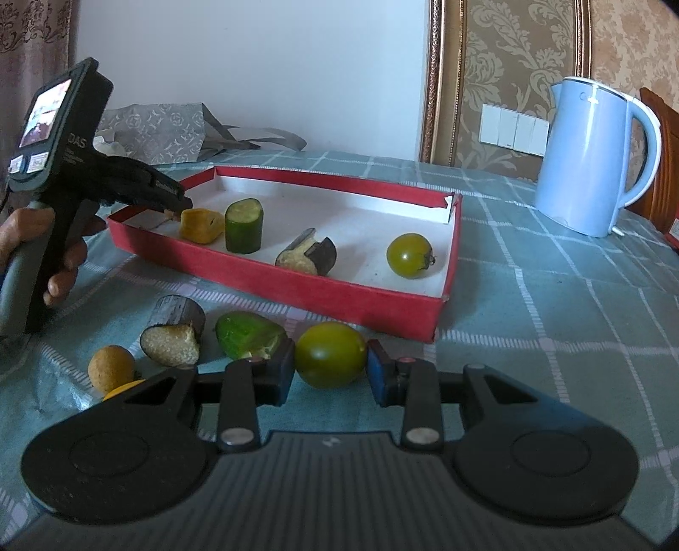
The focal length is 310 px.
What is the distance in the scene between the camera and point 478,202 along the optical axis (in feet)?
1.359

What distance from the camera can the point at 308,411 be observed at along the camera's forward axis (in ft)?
0.481

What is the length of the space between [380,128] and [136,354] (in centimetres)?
73.7

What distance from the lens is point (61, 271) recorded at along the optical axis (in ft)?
0.523

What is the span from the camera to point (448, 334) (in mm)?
195

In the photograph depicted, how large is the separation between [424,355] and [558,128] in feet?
1.438

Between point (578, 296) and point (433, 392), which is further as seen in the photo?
point (578, 296)

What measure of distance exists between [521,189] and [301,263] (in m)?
0.496

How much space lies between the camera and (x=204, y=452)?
0.161ft

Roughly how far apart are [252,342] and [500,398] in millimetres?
118

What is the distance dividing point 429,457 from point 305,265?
6.56 inches

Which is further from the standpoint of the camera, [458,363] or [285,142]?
[285,142]

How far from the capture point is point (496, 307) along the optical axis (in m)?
0.219

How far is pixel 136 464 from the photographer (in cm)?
4.1

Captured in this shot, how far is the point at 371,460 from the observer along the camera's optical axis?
50 millimetres

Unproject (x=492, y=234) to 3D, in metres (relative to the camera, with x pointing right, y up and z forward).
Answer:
(0.186, 0.040, 0.329)

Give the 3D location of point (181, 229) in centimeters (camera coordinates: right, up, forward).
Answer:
(-13.7, 3.7, 27.0)

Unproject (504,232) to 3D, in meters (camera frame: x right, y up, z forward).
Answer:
(0.208, 0.044, 0.335)

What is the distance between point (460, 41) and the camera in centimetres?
50.0

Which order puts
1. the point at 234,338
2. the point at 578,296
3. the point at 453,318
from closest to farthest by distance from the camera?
the point at 234,338, the point at 453,318, the point at 578,296

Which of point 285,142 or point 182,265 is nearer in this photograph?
point 182,265

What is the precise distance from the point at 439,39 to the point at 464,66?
0.262ft

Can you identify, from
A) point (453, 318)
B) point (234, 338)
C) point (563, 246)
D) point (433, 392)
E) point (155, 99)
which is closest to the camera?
point (433, 392)
